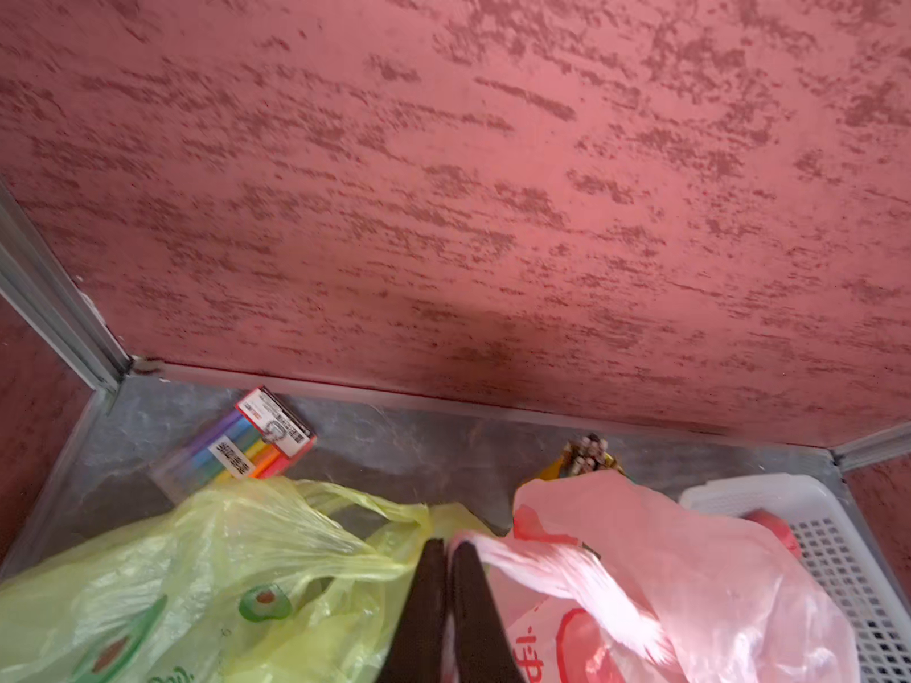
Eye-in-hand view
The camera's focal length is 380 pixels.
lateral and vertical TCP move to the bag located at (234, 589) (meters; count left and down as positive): 0.180, 0.234
